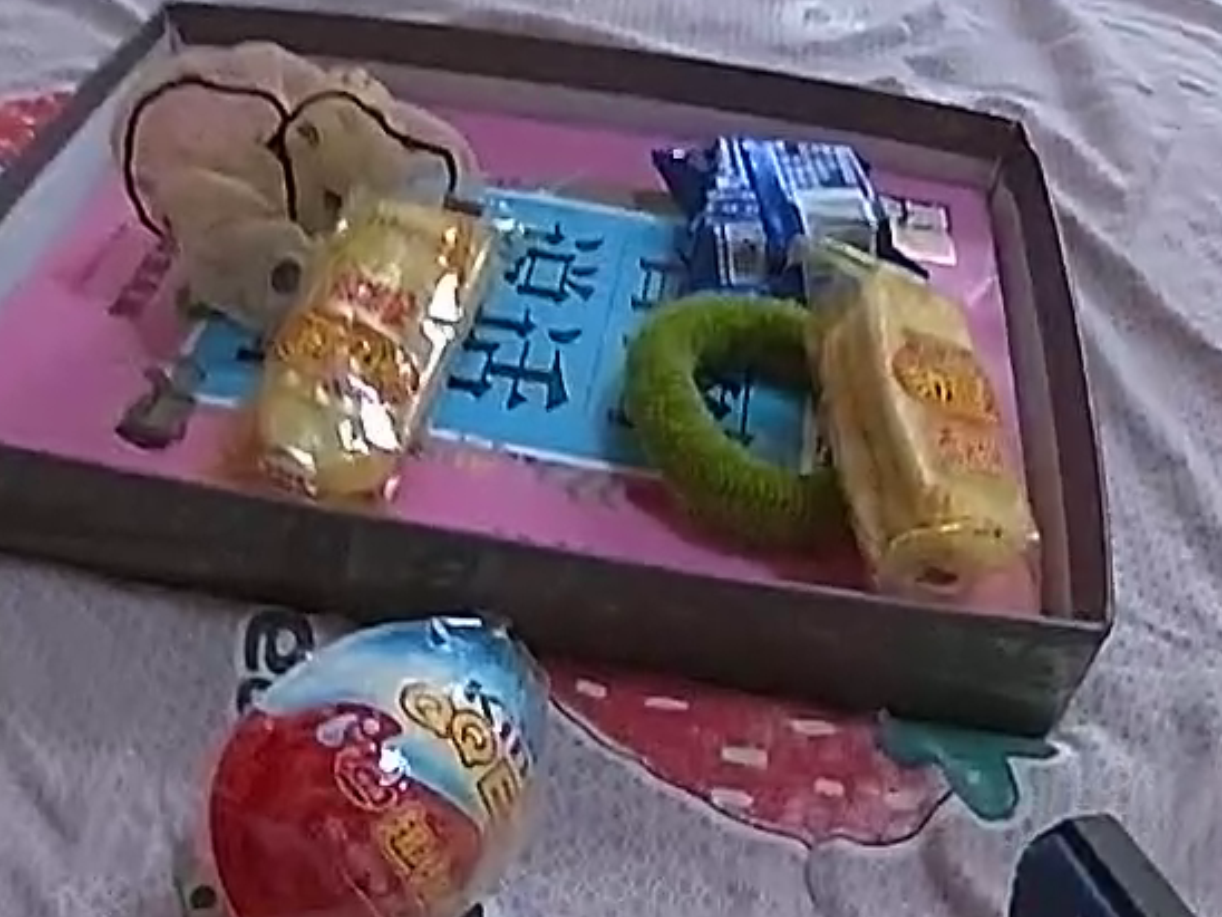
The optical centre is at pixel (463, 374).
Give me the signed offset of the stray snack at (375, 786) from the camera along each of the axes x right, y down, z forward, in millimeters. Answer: (-13, 55, 214)
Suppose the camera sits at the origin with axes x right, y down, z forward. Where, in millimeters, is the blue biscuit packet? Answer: (88, -68, 386)
